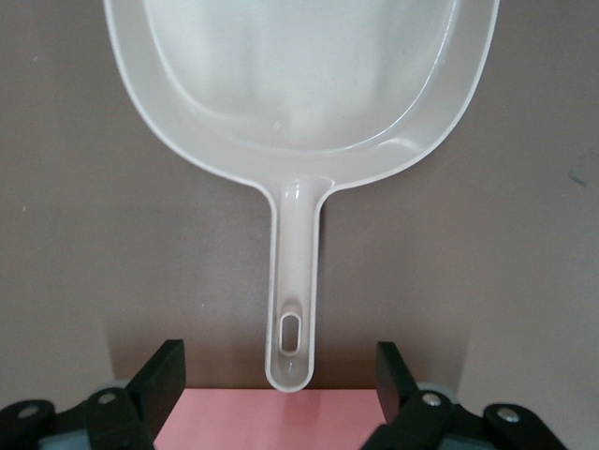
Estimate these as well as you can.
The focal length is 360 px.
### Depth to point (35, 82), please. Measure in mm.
246 mm

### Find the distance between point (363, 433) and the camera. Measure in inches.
11.7 in

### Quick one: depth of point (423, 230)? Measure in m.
0.295 m

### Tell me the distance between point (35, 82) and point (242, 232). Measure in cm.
17.6 cm

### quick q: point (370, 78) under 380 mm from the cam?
yes

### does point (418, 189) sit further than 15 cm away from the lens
yes

